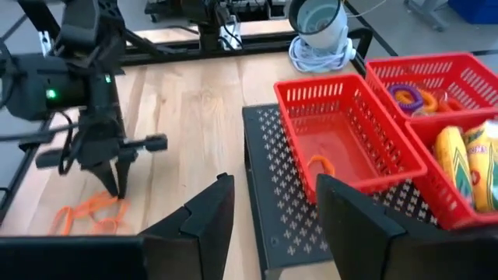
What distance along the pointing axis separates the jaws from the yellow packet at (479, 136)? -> 147 millimetres
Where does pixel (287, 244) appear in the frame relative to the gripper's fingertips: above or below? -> below
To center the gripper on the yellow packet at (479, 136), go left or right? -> right
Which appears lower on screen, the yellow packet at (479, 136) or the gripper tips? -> the gripper tips
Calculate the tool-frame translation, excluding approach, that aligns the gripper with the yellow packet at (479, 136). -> 225 millimetres right, 30 millimetres down
